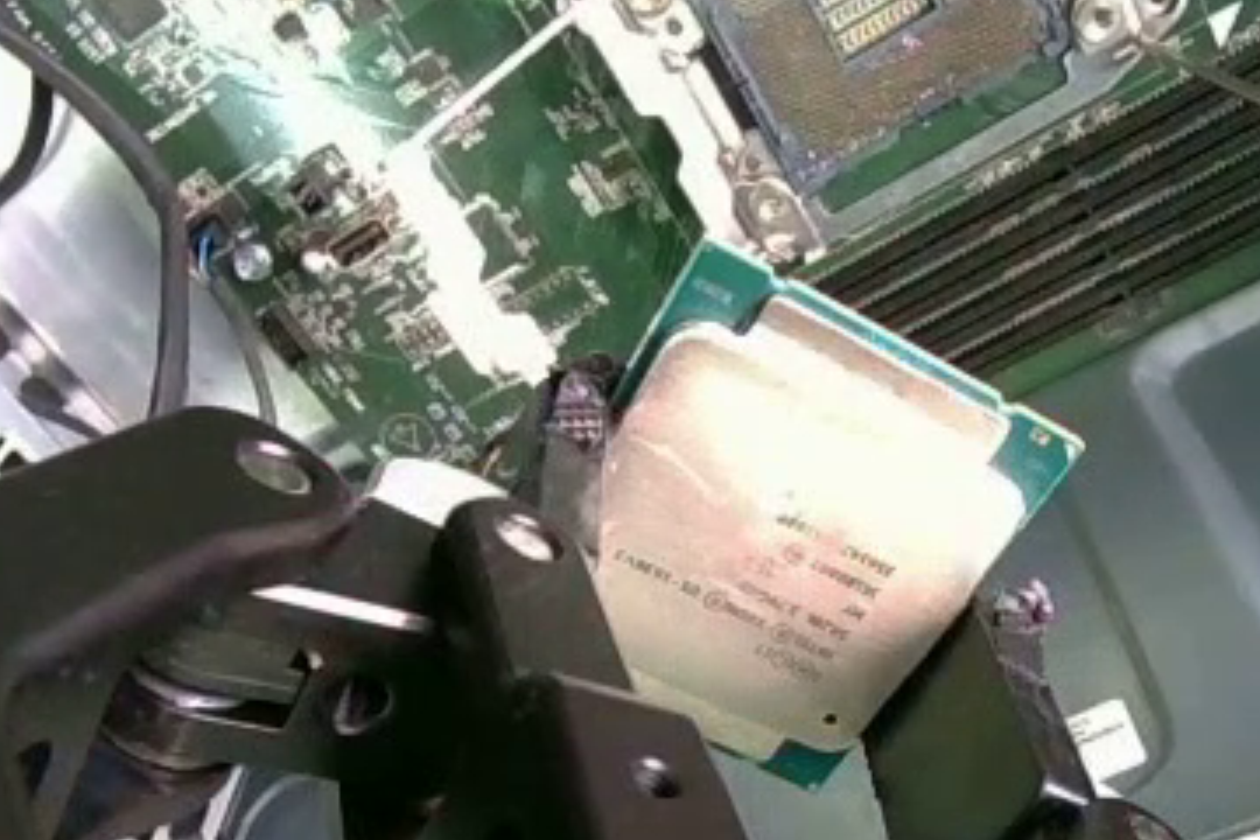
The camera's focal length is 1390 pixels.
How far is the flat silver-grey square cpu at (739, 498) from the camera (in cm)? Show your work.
Actual span ≈ 4.4 cm
Edge pixels: (610, 424), (953, 621)
Span in the image = √((953 − 610)² + (621 − 424)²) = 396 px
Distance = focal length × actual span / span in the image = 1390 × 4.4 / 396 = 15.4 cm
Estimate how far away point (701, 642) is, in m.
0.154
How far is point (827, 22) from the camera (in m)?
0.260
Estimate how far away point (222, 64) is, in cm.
26.8
